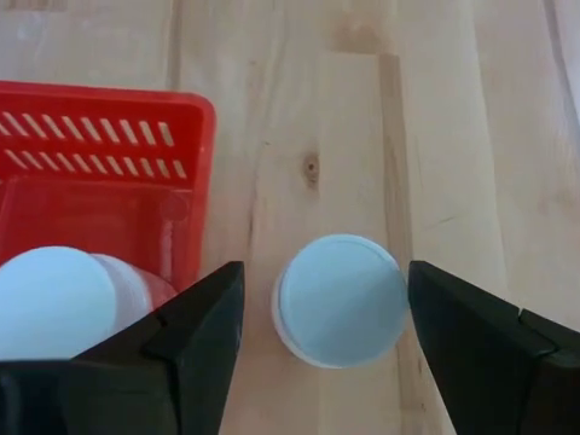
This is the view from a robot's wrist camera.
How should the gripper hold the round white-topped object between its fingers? Gently, by its opposite sides
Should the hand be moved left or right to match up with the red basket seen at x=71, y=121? left
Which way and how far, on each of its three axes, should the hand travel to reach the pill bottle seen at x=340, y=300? 0.000 m right, then 0.002 m down, then 0.006 m back
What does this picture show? Two dark gripper fingers are on either side of a round white-topped object over a pale wooden surface, with a red plastic basket holding a similar white-topped object on the left.
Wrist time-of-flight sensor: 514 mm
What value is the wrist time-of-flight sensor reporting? 514 mm
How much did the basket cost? Can't tell from the photo
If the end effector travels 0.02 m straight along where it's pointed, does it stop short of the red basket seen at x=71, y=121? yes
